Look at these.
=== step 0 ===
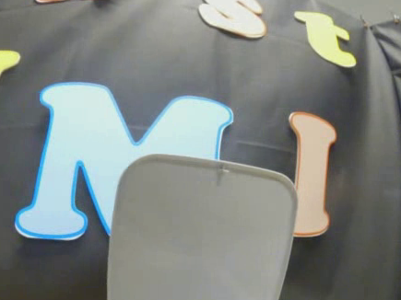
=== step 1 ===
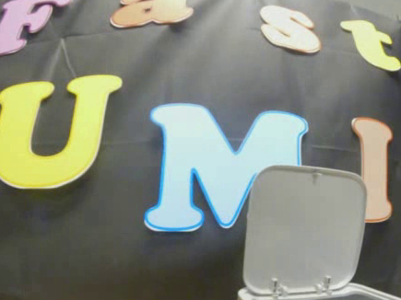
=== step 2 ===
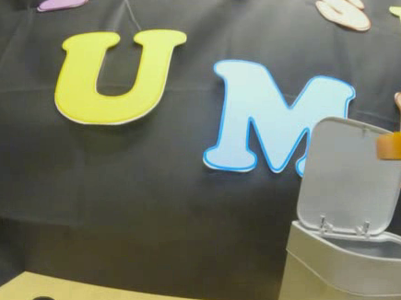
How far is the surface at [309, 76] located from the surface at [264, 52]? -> about 143 mm
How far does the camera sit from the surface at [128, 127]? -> about 745 mm
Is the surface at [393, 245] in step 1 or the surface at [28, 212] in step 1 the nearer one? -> the surface at [28, 212] in step 1
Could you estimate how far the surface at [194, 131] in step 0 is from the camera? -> about 609 mm
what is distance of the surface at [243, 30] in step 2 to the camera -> about 797 mm
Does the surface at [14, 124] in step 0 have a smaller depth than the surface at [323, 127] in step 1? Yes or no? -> yes
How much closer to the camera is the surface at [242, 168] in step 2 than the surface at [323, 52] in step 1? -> 143 mm
